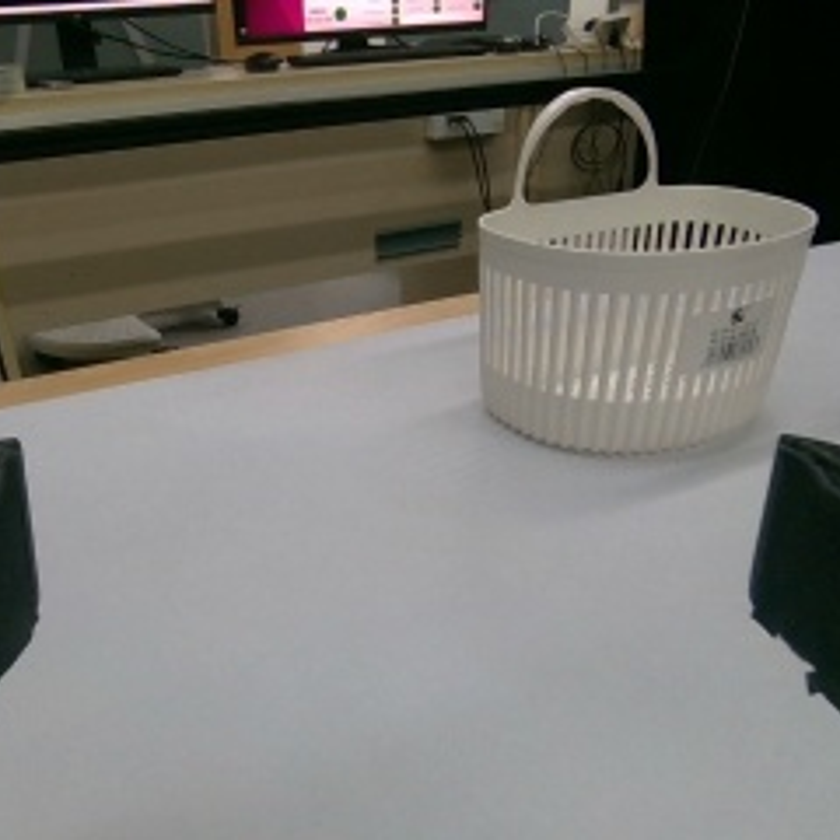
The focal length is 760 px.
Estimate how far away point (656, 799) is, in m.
0.203
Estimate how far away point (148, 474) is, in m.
0.376
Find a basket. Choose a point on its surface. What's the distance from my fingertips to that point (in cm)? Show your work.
Where the fingertips would meet: at (374, 470), depth ≈ 11.4 cm
Basket: at (635, 281), depth ≈ 31.9 cm
Ahead = object depth - fingertip depth = 31.9 - 11.4 = 20.5 cm
Right of the fingertips ≈ 12.8 cm
Down from the fingertips ≈ -6.6 cm
Straight-line distance = √(ahead² + right² + down²) = √(20.5² + 12.8² + (-6.6)²) = 25.1 cm
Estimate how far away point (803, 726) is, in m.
0.222
